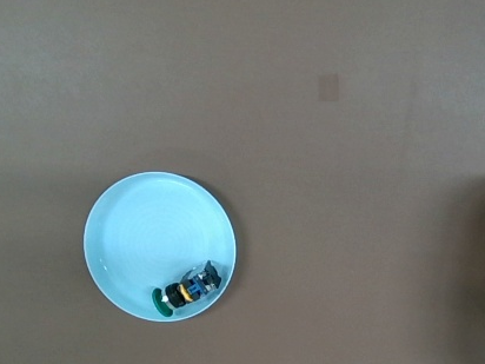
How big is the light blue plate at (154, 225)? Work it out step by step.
Real size: about 18.5 cm
Edges: (84, 246), (236, 246)
Apparent size = 236 - 84 = 152 px
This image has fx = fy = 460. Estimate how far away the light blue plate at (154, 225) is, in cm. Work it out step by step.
Distance from the camera = focal length * real size / apparent size = 460 * 18.5 / 152 = 56.0 cm
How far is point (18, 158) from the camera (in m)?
0.55
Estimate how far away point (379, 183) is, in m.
0.54
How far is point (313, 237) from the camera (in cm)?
55.2
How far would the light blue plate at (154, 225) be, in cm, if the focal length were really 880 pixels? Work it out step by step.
Distance from the camera = focal length * real size / apparent size = 880 * 18.5 / 152 = 107.1 cm
